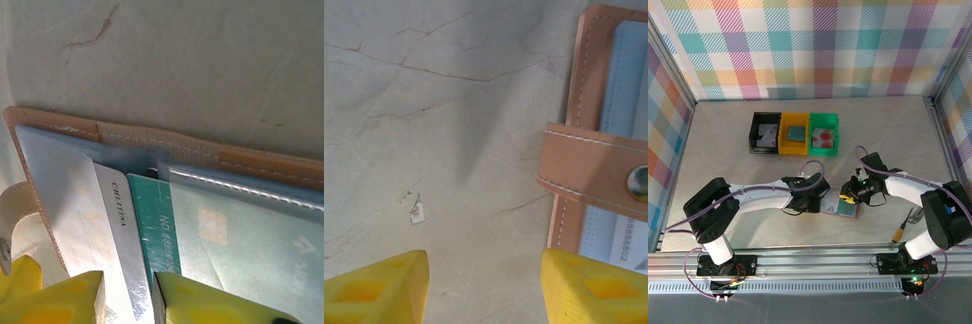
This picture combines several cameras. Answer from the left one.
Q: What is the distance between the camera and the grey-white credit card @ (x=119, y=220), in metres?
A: Maybe 0.107m.
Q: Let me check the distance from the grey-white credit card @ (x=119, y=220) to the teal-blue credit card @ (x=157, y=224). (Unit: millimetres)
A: Straight line: 17mm.
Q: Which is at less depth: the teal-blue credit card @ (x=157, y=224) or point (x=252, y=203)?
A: Looks like point (x=252, y=203).
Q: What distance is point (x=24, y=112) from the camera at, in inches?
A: Around 5.0in.
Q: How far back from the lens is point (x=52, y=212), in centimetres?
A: Approximately 14.1cm.
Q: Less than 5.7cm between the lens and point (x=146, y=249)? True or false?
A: false
